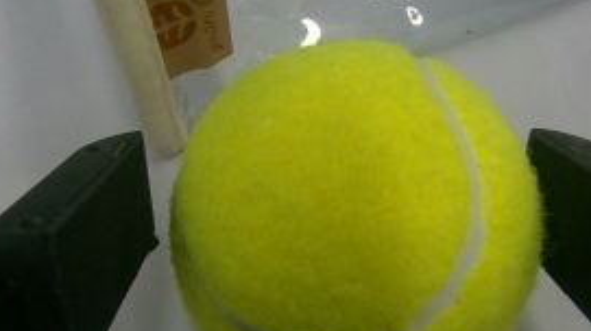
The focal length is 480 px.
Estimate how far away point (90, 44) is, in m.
0.15
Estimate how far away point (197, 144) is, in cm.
8.3
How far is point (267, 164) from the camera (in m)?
0.07
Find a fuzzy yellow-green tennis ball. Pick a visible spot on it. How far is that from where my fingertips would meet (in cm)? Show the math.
Where the fingertips would meet: pixel (337, 195), depth ≈ 11.2 cm
Fuzzy yellow-green tennis ball: pixel (356, 231), depth ≈ 6.7 cm
Forward = object depth − fingertip depth = 6.7 − 11.2 = -4.5 cm
Right of the fingertips ≈ -0.1 cm
Down from the fingertips ≈ 0.3 cm
Distance = √(forward² + right² + down²) = √((-4.5)² + (-0.1)² + 0.3²) = 4.5 cm
